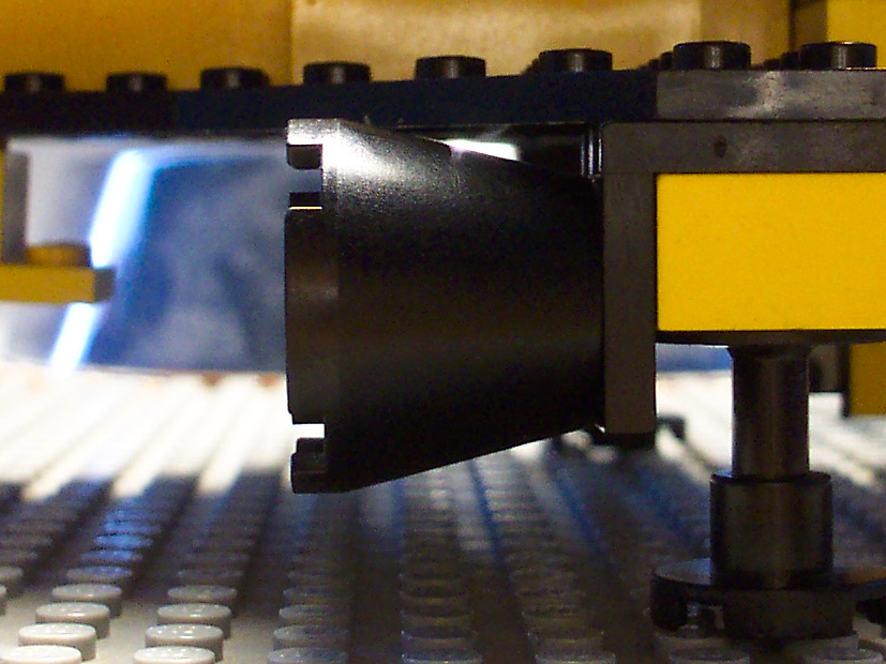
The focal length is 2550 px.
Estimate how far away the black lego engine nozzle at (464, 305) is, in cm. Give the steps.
Opposite edges: (343, 120), (343, 492)
Physical span ~ 2.4 cm
Apparent span = 492 - 120 = 372 px
Depth = focal length * physical span / apparent span = 2550 * 2.4 / 372 = 16.5 cm
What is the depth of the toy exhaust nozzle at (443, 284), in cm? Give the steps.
Opposite edges: (337, 120), (337, 491)
Physical span ~ 2.4 cm
Apparent span = 491 - 120 = 371 px
Depth = focal length * physical span / apparent span = 2550 * 2.4 / 371 = 16.5 cm
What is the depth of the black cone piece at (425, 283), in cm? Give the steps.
Opposite edges: (339, 119), (339, 491)
Physical span ~ 2.4 cm
Apparent span = 491 - 119 = 372 px
Depth = focal length * physical span / apparent span = 2550 * 2.4 / 372 = 16.5 cm
